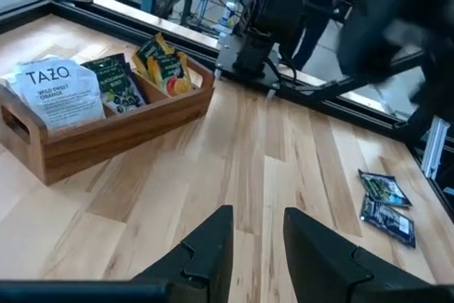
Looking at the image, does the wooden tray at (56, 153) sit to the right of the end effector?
no
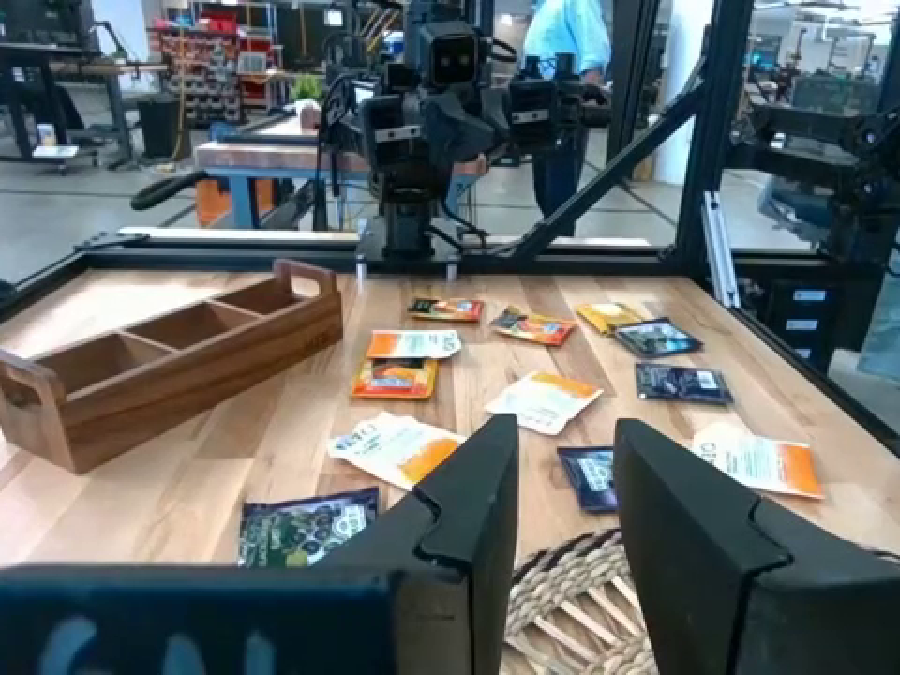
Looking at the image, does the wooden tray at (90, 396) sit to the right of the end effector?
no
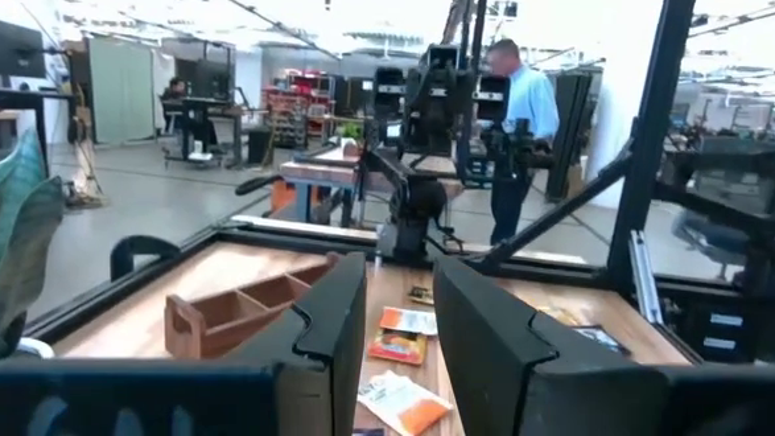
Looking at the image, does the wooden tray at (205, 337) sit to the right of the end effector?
no
